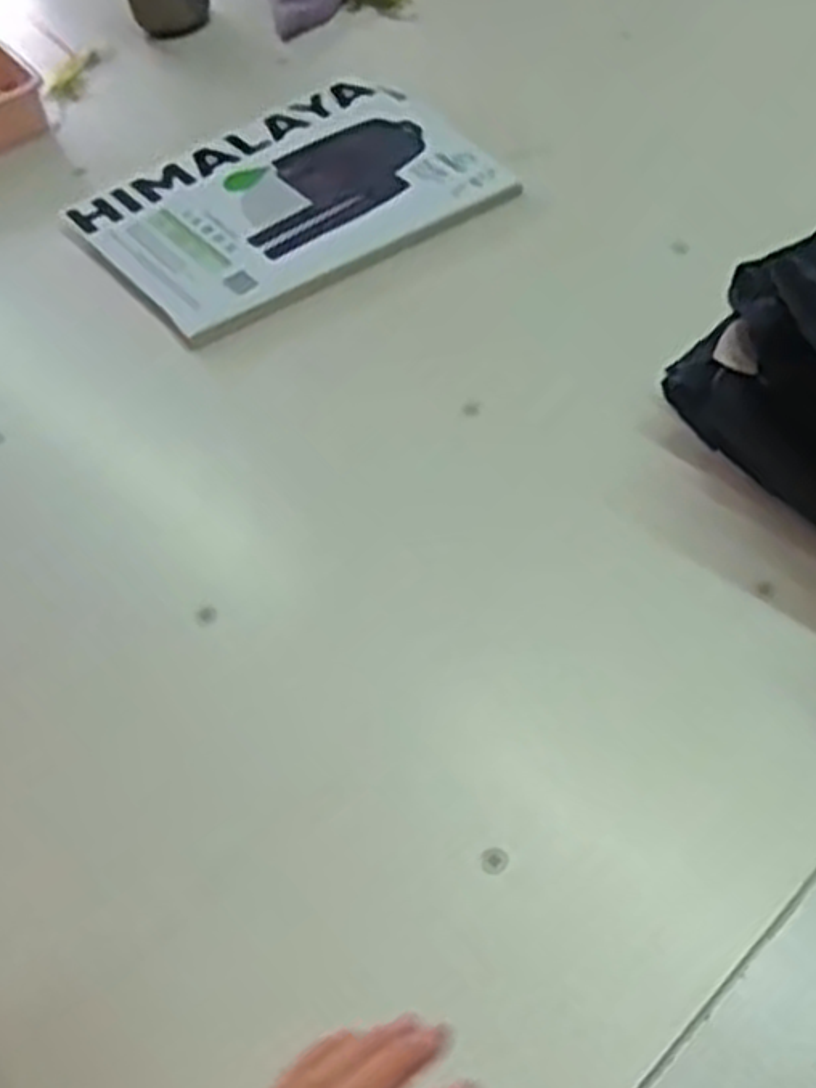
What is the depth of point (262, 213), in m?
0.926
